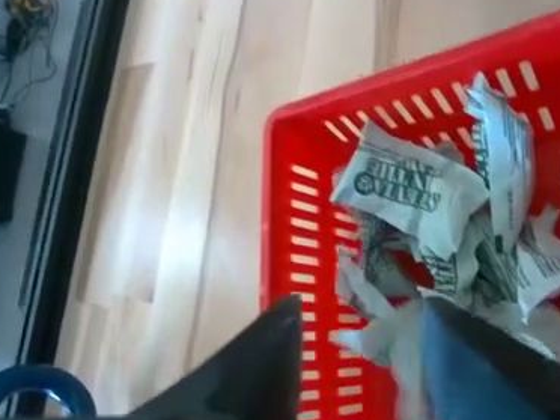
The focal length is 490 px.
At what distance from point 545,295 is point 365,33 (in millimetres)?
159

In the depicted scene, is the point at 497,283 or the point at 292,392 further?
the point at 497,283

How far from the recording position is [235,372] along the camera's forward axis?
69mm

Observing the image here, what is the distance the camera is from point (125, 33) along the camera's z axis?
0.383m

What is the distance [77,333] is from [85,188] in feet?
0.339

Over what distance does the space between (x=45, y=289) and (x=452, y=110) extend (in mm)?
305

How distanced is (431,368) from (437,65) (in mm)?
95

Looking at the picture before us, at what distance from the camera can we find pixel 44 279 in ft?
1.151

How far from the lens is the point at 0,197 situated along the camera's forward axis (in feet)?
7.886

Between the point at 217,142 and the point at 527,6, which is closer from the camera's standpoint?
the point at 527,6

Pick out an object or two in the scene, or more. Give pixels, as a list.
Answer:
- dark blue mug (24,395)

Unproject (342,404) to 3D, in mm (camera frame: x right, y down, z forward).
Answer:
(24, 75, 182)

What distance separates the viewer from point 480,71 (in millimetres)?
145

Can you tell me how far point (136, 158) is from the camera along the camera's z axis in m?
0.339

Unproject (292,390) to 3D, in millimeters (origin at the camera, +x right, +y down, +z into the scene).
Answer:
(2, 33, 87)

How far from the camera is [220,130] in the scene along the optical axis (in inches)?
11.47

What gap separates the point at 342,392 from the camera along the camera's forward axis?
185mm

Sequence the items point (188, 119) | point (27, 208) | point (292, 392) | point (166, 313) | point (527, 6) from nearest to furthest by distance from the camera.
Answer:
1. point (292, 392)
2. point (527, 6)
3. point (166, 313)
4. point (188, 119)
5. point (27, 208)
